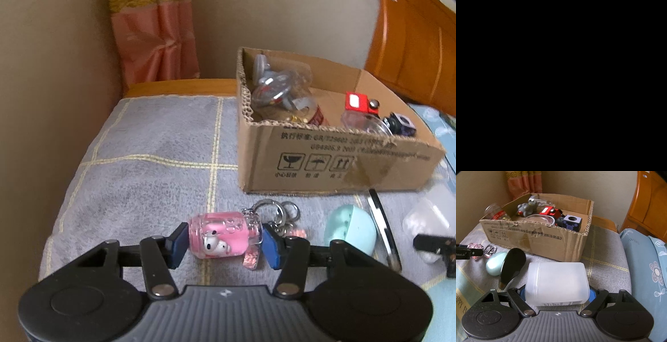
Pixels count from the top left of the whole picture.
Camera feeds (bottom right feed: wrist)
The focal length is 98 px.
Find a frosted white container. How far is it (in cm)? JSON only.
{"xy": [557, 282], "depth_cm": 10.9}
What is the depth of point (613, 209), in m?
0.65
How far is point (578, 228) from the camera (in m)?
0.18
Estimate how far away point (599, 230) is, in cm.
28.1
